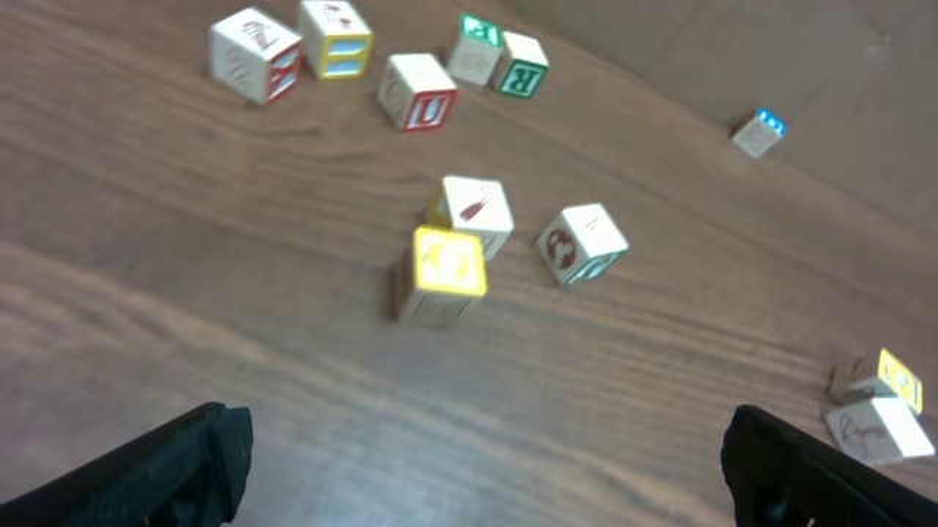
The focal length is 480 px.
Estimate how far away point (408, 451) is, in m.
0.178
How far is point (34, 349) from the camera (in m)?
0.151
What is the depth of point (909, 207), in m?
0.494
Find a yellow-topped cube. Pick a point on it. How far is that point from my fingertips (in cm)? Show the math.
Where the fingertips would meet: pixel (465, 433), depth ≈ 9.5 cm
Yellow-topped cube: pixel (441, 287), depth ≈ 18.8 cm
Ahead = object depth − fingertip depth = 18.8 − 9.5 = 9.3 cm
Right of the fingertips ≈ -1.0 cm
Down from the fingertips ≈ -2.5 cm
Straight-line distance = √(ahead² + right² + down²) = √(9.3² + (-1.0)² + (-2.5)²) = 9.7 cm
